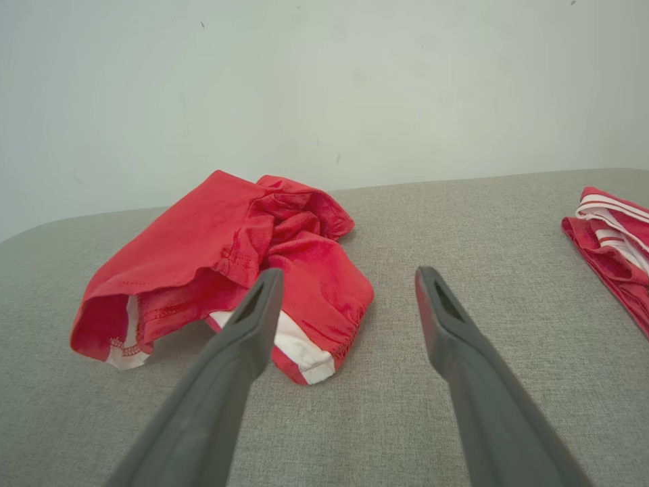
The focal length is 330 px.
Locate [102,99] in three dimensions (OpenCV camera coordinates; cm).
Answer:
(-41.0, -26.7, 66.1)

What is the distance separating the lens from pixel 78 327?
0.203 metres

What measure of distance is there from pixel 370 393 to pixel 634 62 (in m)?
0.626

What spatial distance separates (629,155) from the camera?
0.503 meters

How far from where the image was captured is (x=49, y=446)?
0.210 metres

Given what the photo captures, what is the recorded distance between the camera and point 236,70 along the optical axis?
584 mm

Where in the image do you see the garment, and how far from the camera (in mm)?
[224,264], 211 mm

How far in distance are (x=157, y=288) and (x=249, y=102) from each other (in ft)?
1.592

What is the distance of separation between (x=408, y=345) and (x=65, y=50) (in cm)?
77.7

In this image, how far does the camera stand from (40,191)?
80.3 centimetres

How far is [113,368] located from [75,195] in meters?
0.697

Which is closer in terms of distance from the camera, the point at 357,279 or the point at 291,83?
the point at 357,279

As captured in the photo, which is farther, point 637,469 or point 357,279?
point 357,279

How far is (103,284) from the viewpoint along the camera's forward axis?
21.1 centimetres

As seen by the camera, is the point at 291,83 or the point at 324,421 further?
the point at 291,83

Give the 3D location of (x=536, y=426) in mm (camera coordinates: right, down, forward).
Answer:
(39, 34, 54)

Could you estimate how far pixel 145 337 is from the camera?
0.676ft

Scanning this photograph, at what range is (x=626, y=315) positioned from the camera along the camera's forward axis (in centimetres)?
19.0
